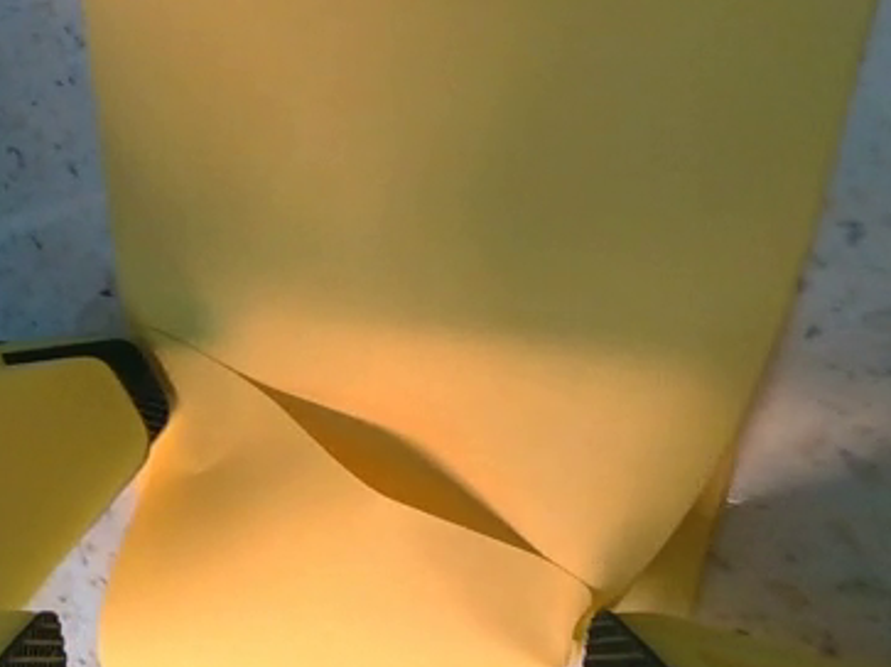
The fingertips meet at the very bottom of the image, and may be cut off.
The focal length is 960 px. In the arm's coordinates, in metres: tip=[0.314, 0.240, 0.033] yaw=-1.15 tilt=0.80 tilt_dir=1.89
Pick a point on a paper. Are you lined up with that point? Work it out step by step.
Paper: pixel (477, 72)
Spot straight below the gripper: (478, 548)
Gap right in the image ≈ -0.005 m
Gap up in the image ≈ 0.053 m
Image right, in the arm's axes = (cos(yaw), sin(yaw)) = (cos(-1.15), sin(-1.15)) = (0.408, -0.913)
Image up, in the arm's axes = (-sin(yaw), cos(yaw)) = (0.913, 0.408)
Move = gap right × image right + gap up × image up = -0.005 × (0.408, -0.913) + 0.053 × (0.913, 0.408) = (0.046, 0.026) m
Target = tip + move = (0.314, 0.240) + (0.046, 0.026) = (0.360, 0.266) m
Distance to move = √(0.046² + 0.026²) = 0.053 m
Lined up (within 0.02 m)? 0.053 ≥ 0.02, so no
